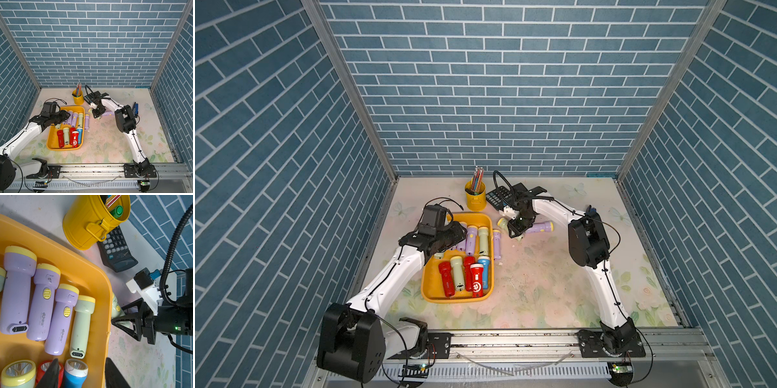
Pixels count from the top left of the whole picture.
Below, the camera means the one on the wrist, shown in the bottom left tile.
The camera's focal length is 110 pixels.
1. Lateral offset, tool tip to the pale green flashlight at (115, 305)?
a) right: 8.7 centimeters b) left: 8.7 centimeters
a)
2. How far to go forward till I'm level with the pale green flashlight at (115, 305)?
a) 9.7 centimeters b) 17.8 centimeters
b)
